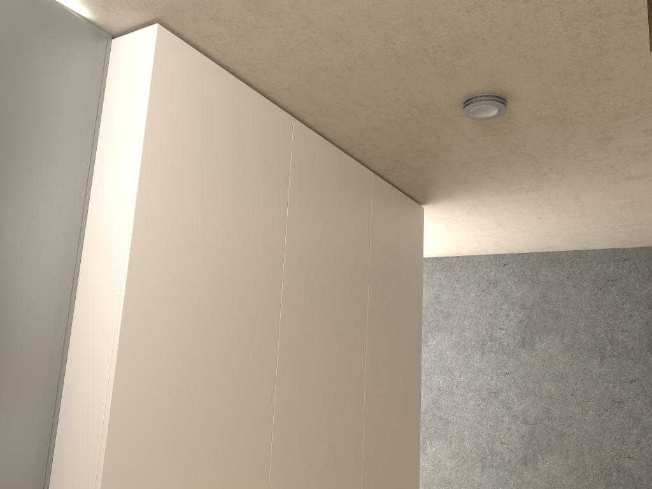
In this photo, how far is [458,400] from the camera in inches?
207

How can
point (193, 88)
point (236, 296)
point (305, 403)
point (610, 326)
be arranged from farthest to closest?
point (610, 326) → point (305, 403) → point (236, 296) → point (193, 88)

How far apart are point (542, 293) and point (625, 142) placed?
2.65 metres

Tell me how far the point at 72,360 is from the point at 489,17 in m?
1.67

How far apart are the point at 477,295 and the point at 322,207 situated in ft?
10.2

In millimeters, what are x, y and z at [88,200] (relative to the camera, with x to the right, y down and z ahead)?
(-775, -142, 1845)

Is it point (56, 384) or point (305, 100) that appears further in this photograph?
point (305, 100)

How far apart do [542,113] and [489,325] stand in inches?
126

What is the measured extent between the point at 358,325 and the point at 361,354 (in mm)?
152

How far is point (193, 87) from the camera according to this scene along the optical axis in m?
1.98

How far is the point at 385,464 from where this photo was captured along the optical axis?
10.2 feet

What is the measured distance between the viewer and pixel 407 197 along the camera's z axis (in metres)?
3.60

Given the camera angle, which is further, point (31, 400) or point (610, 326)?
point (610, 326)

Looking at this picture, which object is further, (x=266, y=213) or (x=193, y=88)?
(x=266, y=213)

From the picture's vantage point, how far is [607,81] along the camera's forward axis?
6.90 feet

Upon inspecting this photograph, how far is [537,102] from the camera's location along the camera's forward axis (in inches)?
90.2

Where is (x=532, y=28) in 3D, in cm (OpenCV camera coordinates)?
(66, -69, 180)

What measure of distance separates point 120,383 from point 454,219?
9.99 ft

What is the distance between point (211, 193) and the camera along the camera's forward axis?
203cm

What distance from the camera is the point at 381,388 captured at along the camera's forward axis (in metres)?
3.12

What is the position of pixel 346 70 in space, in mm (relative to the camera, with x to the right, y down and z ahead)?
(76, -653, 2126)

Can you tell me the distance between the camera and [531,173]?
3121 mm

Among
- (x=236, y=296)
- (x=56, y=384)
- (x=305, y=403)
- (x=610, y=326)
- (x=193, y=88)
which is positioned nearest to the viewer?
(x=56, y=384)
